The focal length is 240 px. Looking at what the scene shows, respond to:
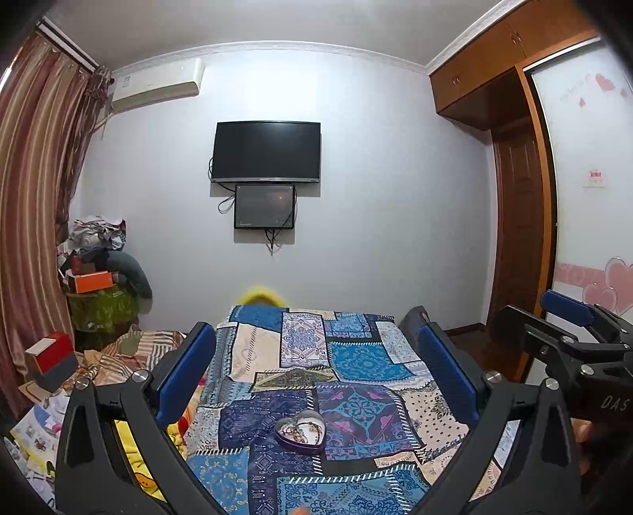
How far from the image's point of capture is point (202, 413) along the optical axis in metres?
0.419

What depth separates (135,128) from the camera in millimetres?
1345

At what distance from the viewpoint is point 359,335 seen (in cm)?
92.8

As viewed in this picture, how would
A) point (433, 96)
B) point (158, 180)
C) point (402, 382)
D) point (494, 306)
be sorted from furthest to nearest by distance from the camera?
point (494, 306)
point (433, 96)
point (158, 180)
point (402, 382)

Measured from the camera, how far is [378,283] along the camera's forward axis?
1.776 metres

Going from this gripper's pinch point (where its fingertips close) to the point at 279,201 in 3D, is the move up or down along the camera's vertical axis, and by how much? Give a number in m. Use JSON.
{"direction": "up", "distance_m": 0.384}

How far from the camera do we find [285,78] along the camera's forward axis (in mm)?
1497

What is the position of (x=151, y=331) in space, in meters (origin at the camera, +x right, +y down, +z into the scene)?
(-0.851, 0.390, 0.984)

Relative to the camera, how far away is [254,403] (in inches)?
17.69

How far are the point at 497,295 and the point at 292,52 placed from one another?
2.798 metres

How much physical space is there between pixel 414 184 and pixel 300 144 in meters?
0.912

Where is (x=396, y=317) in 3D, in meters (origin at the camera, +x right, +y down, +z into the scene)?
(0.629, 0.499, 1.841)

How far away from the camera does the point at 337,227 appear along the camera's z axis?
168.2cm

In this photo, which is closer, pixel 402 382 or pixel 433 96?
pixel 402 382

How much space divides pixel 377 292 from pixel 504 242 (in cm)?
132.2

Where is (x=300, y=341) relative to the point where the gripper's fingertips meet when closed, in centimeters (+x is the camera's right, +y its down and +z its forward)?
(-6.5, 28.7, 73.5)

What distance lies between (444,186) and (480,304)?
1.219 meters

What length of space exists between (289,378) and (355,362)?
0.875ft

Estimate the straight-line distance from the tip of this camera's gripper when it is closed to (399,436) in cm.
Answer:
45.6

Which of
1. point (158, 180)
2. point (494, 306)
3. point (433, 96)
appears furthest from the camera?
point (494, 306)

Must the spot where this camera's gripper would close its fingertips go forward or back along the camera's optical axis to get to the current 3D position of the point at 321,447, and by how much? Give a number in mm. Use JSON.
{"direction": "forward", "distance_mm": 205}

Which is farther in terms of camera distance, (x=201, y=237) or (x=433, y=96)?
(x=433, y=96)

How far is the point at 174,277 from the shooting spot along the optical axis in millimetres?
1537

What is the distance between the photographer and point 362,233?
5.620 feet

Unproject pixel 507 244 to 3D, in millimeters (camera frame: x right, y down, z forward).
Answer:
(1713, -96, 1707)

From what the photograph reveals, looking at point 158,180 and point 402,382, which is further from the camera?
point 158,180

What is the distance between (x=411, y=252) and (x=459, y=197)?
0.700 m
